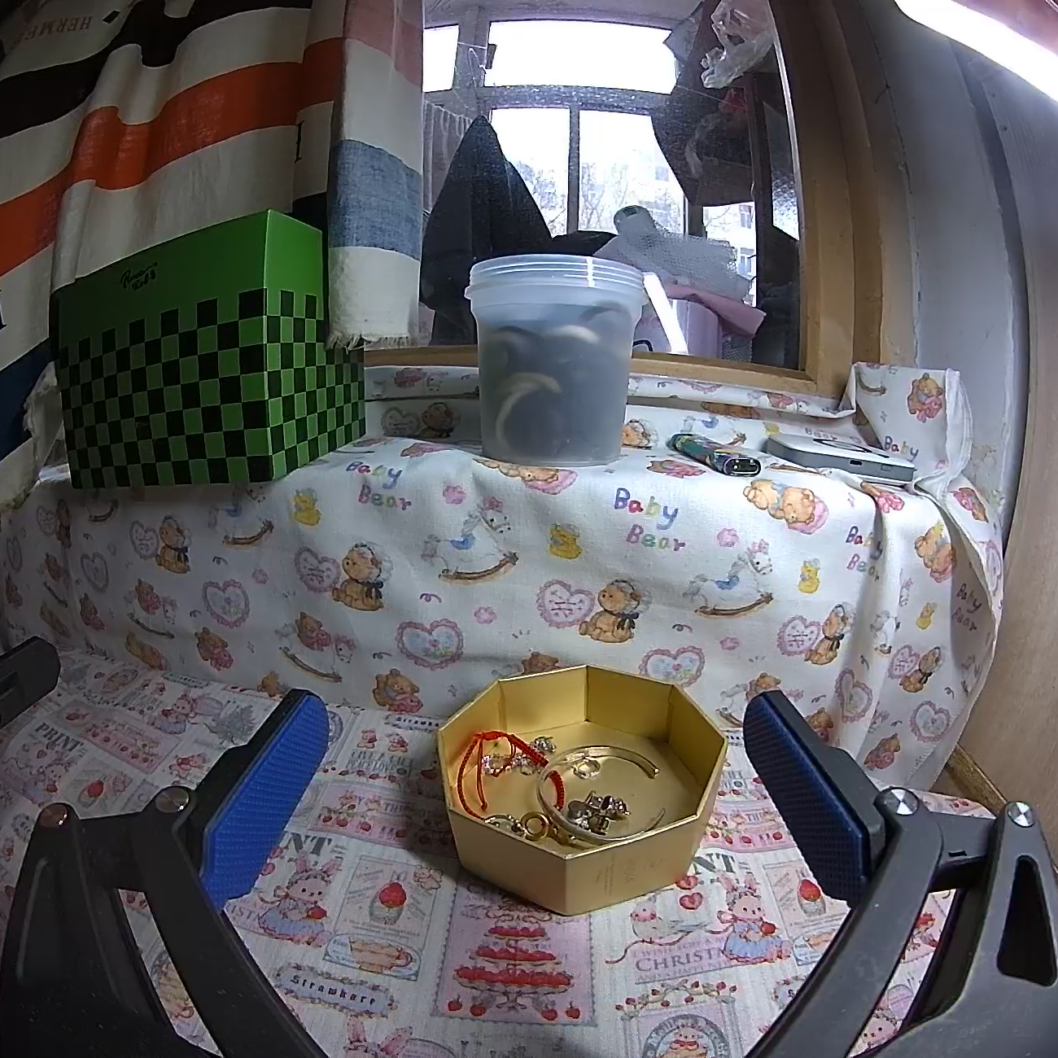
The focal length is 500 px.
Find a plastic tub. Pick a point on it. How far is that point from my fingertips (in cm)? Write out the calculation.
Where the fingertips would meet: at (541, 686), depth ≈ 12.9 cm
Plastic tub: at (557, 321), depth ≈ 21.6 cm
Forward = object depth − fingertip depth = 21.6 − 12.9 = 8.7 cm
Right of the fingertips ≈ 0.8 cm
Down from the fingertips ≈ -14.3 cm
Total distance = √(forward² + right² + down²) = √(8.7² + 0.8² + (-14.3)²) = 16.8 cm
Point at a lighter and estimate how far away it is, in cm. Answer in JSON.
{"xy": [729, 461], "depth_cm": 24.0}
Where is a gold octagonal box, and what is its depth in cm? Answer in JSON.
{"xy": [579, 706], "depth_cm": 26.1}
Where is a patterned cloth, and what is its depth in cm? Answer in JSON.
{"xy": [390, 953], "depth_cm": 12.8}
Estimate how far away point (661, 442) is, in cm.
31.4
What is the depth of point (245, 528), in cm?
23.9
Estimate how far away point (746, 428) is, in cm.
31.5
